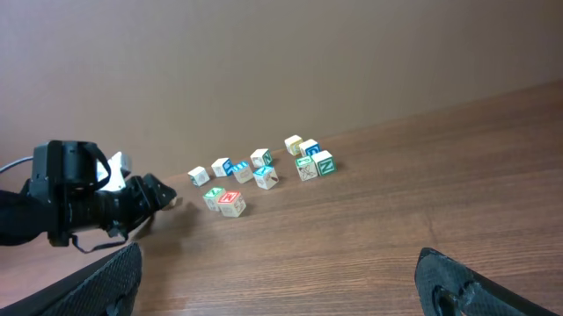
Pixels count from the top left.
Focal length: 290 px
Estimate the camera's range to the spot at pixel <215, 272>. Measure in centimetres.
36.7 centimetres
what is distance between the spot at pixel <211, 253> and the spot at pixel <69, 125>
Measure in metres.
0.558 metres
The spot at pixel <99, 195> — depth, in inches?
16.2 inches
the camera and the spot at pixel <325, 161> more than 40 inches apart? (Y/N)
N
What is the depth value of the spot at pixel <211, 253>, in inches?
15.9 inches
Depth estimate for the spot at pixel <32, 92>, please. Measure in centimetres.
66.5 centimetres
